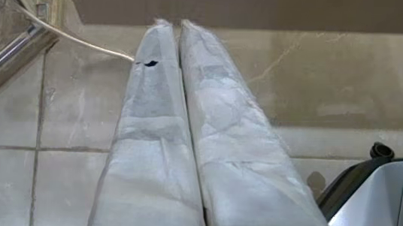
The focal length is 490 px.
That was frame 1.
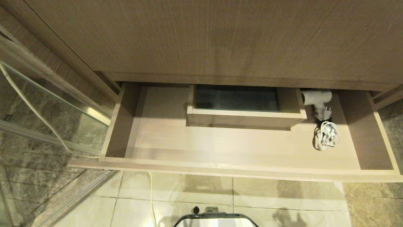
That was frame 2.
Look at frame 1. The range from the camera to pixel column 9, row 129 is 64.2 cm.
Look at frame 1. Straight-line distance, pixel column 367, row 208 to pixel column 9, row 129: 44.4 cm.
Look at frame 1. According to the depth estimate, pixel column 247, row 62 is 71.1 cm from the camera.
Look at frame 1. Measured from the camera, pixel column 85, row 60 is 67.3 cm away.
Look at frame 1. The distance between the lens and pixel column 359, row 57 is 73.4 cm.
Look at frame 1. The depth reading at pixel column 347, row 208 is 45.1 cm.
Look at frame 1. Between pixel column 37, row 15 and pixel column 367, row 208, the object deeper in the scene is pixel column 37, row 15.
